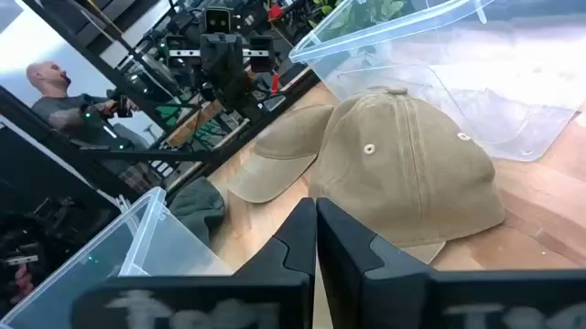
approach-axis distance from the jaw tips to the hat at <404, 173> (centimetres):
9.9
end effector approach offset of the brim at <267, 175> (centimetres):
33.7
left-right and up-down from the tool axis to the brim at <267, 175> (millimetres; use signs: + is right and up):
(-49, -125)
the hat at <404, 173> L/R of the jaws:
right
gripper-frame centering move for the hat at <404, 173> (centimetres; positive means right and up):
(6.9, -2.4)
